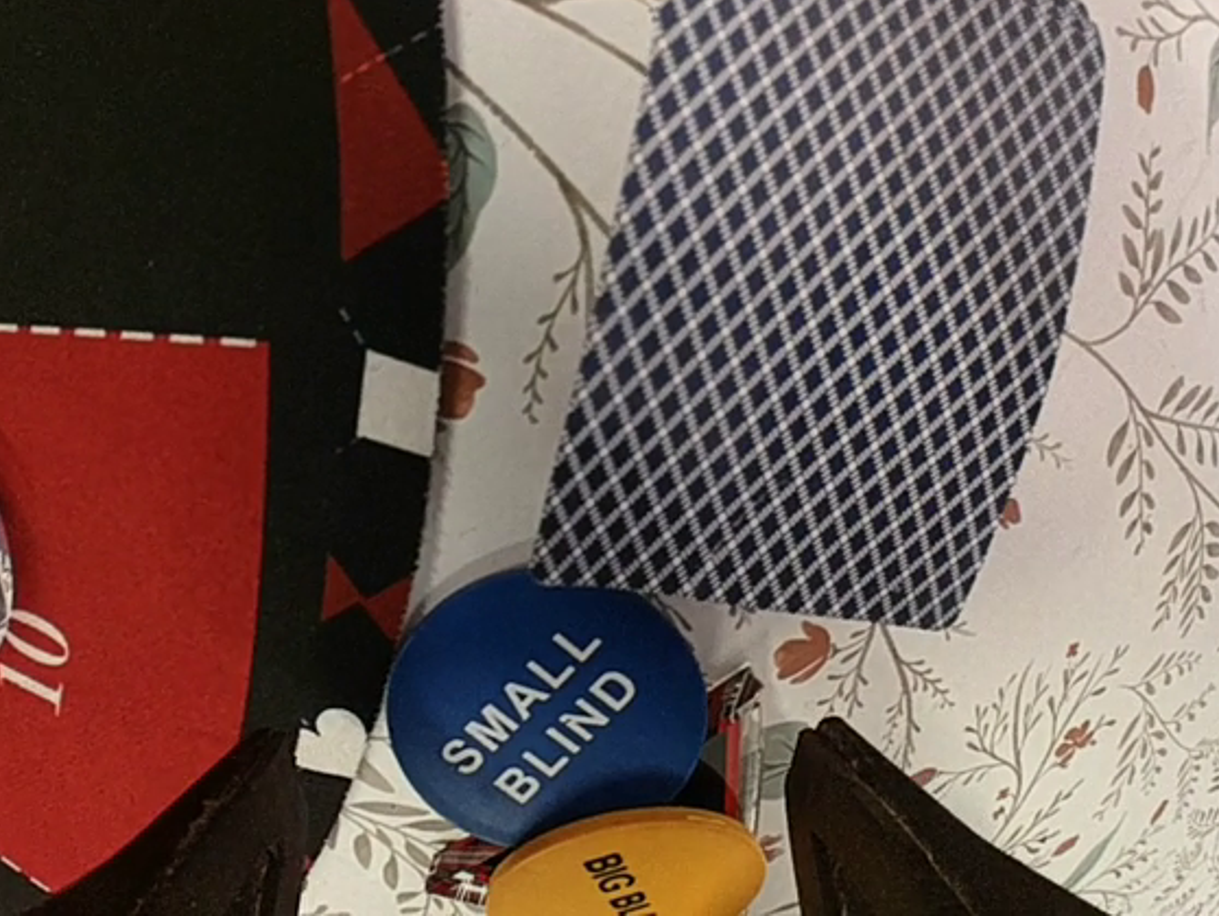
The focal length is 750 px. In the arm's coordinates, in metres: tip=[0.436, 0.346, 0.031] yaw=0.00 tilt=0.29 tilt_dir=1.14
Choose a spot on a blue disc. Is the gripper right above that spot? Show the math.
Blue disc: at (545, 707)
Going straight down, the gripper lands at: (537, 728)
Error right in the image ≈ 0.001 m
Error up in the image ≈ 0.003 m
Image right, in the arm's axes = (cos(yaw), sin(yaw)) = (cos(0.00), sin(0.00)) = (1.000, 0.000)
Image up, in the arm's axes = (-sin(yaw), cos(yaw)) = (0.000, 1.000)
Move = error right · image right + error up · image up = 0.001 · (1.000, 0.000) + 0.003 · (0.000, 1.000) = (0.001, 0.003) m
New position = tip + move = (0.436, 0.346) + (0.001, 0.003) = (0.437, 0.349) m
Length of the move = √(0.001² + 0.003²) = 0.003 m
Lined up (within 0.02 m)? 0.003 < 0.02, so yes
